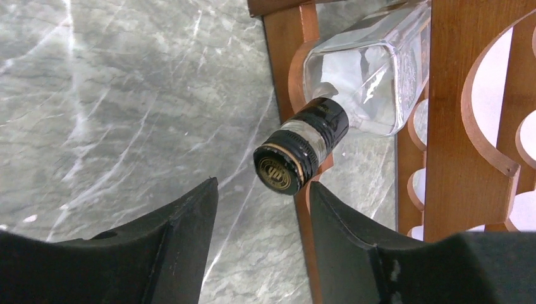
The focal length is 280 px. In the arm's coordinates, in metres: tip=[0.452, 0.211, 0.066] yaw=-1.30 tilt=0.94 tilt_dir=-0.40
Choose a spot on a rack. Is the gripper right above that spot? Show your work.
Rack: at (468, 126)
Going straight down, the gripper lands at: (262, 185)
Offset right in the picture ≈ 0.068 m
Offset up in the picture ≈ 0.033 m
Picture right, in the arm's axes = (cos(yaw), sin(yaw)) = (cos(-1.30), sin(-1.30)) = (0.267, -0.964)
Picture up, in the arm's axes = (-sin(yaw), cos(yaw)) = (0.964, 0.267)
Move = offset right · picture right + offset up · picture up = 0.068 · (0.267, -0.964) + 0.033 · (0.964, 0.267) = (0.050, -0.057) m
Goal = tip + move = (0.452, 0.211) + (0.050, -0.057) = (0.502, 0.154) m
Distance to move = √(0.050² + (-0.057)²) = 0.076 m
Lined up (within 0.02 m)? 0.076 ≥ 0.02, so no
